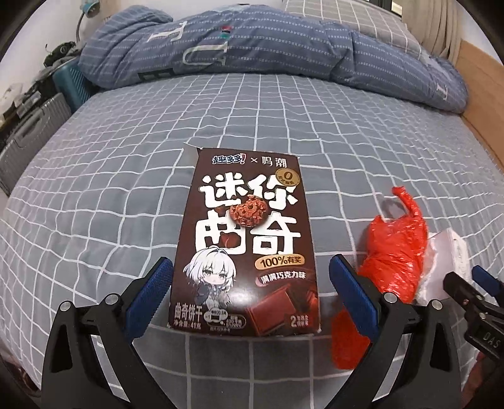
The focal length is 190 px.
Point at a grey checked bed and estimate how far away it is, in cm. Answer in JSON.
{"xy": [125, 188], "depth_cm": 21.2}
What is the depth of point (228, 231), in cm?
12.5
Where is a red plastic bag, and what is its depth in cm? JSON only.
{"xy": [393, 251], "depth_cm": 10.8}
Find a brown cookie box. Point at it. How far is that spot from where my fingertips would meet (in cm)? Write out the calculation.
Where the fingertips would meet: pixel (249, 257), depth ~ 13.1 cm
Brown cookie box: pixel (249, 242), depth ~ 12.3 cm
Ahead = object depth - fingertip depth = 12.3 - 13.1 = -0.8 cm
Right of the fingertips ~ -0.1 cm
Down from the fingertips ~ -1.2 cm
Distance = sqrt(ahead**2 + right**2 + down**2) = sqrt((-0.8)**2 + (-0.1)**2 + (-1.2)**2) = 1.4 cm
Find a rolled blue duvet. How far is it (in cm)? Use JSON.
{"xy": [252, 47], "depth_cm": 42.4}
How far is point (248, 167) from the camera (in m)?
0.158
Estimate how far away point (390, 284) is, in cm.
9.2
